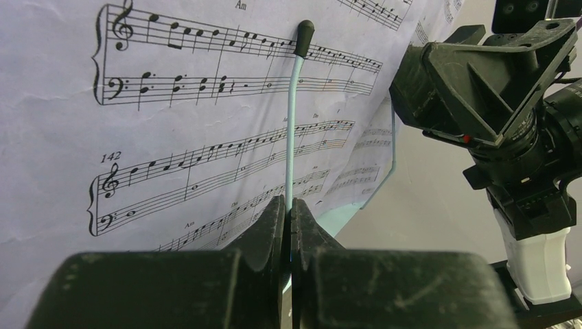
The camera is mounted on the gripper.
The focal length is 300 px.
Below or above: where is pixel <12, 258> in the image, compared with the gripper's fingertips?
below
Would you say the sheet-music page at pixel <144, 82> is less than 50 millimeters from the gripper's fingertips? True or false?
false
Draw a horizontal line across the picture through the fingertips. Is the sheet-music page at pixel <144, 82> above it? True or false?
true
